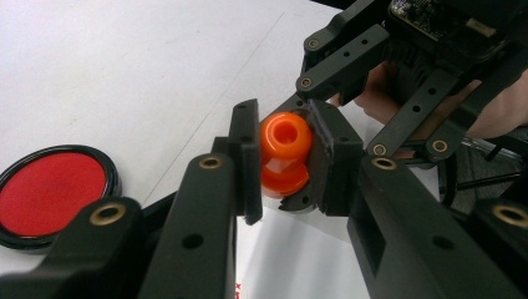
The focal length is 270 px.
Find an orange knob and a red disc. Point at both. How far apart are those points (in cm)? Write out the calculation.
Orange knob: pixel (284, 130), depth: about 10.4 cm
Red disc: pixel (57, 185), depth: about 16.3 cm
Offset in the image plane: about 13.6 cm
Depth offset = 16.3 - 10.4 = 5.9 cm
Total distance = sqrt(offset in the image plane^2 + depth offset^2) = sqrt(13.6^2 + 5.9^2) = 14.8 cm
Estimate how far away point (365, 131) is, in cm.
24.7
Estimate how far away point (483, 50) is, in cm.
10.2
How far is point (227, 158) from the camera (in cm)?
7.7
